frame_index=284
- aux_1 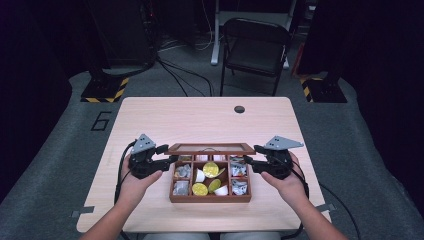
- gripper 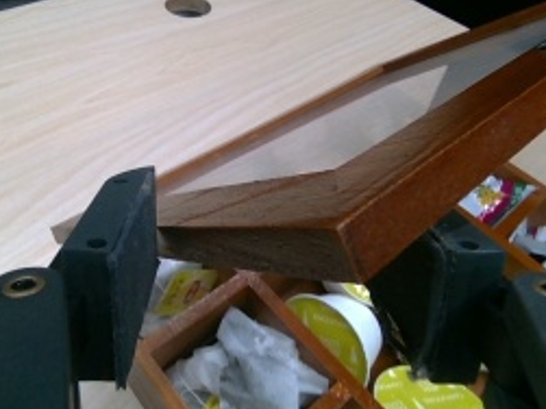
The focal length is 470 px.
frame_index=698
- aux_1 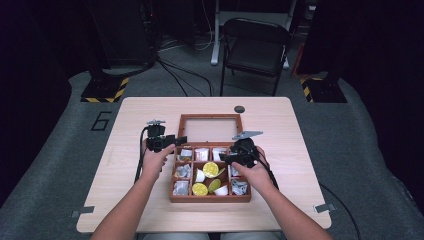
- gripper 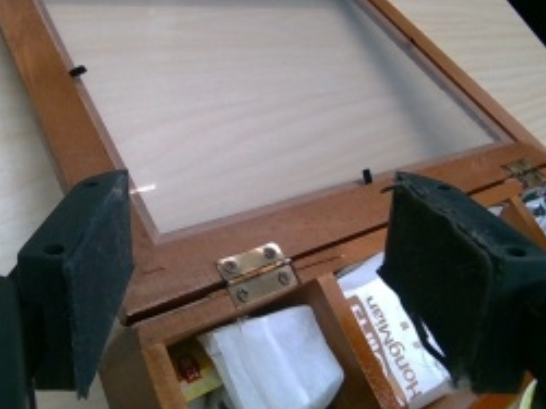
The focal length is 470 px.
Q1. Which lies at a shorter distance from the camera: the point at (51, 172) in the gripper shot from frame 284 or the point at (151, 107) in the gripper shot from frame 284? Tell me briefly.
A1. It looks like the point at (51, 172) in the gripper shot from frame 284 is nearer.

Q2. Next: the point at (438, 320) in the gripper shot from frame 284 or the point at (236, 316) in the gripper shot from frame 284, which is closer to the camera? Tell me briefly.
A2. The closer one is the point at (438, 320) in the gripper shot from frame 284.

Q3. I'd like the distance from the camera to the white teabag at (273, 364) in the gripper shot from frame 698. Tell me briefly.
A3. Looks like 0.140 metres.

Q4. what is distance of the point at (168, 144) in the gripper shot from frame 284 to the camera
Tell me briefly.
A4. 0.348 metres from the camera.

